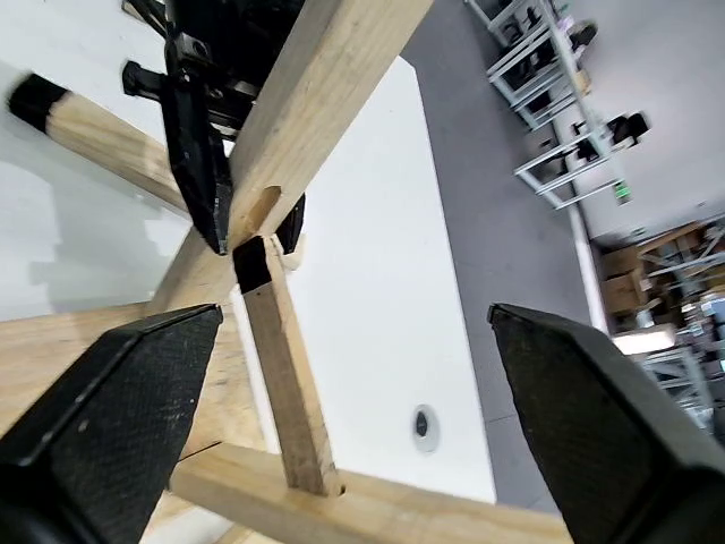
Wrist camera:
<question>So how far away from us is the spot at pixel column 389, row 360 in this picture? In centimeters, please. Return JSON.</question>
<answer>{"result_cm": 40.1}</answer>
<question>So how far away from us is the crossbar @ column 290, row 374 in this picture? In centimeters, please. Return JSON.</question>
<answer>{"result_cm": 15.2}</answer>
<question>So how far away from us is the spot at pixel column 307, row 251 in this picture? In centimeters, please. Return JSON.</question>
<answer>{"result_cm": 36.8}</answer>
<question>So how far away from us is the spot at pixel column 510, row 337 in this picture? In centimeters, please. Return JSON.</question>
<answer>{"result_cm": 8.9}</answer>
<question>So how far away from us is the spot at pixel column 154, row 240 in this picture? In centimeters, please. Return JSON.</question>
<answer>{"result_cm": 26.5}</answer>
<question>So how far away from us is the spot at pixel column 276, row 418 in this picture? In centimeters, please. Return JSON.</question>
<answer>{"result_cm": 15.9}</answer>
